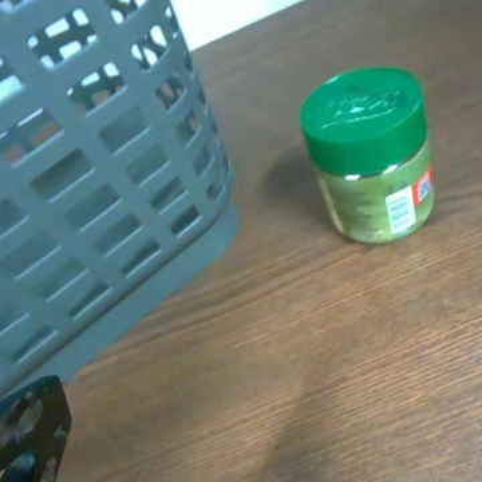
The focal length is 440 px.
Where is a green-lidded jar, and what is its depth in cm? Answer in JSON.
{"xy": [363, 121], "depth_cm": 22.1}
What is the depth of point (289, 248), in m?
0.293
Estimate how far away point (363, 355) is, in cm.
23.0
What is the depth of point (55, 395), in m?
0.082
